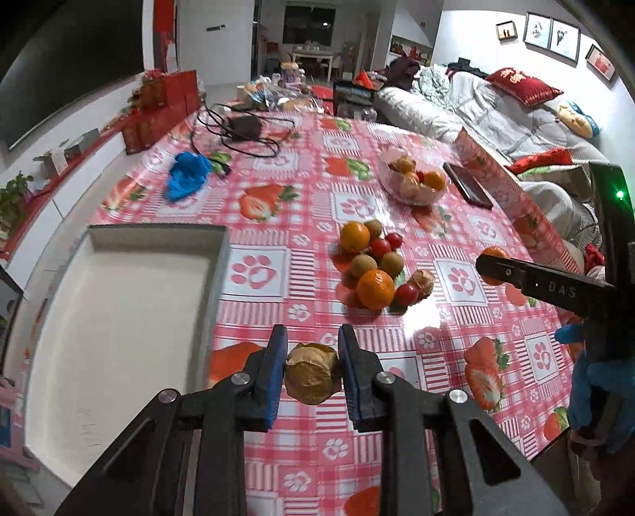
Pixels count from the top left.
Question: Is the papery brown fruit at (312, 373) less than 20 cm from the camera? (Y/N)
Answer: Y.

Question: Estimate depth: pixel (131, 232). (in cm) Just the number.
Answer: 23.0

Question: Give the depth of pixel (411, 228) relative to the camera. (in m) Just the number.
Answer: 0.323

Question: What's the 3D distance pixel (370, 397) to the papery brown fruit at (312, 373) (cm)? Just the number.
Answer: 3.1

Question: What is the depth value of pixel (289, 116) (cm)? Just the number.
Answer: 56.7

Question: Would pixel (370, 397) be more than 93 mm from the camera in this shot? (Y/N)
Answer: N.

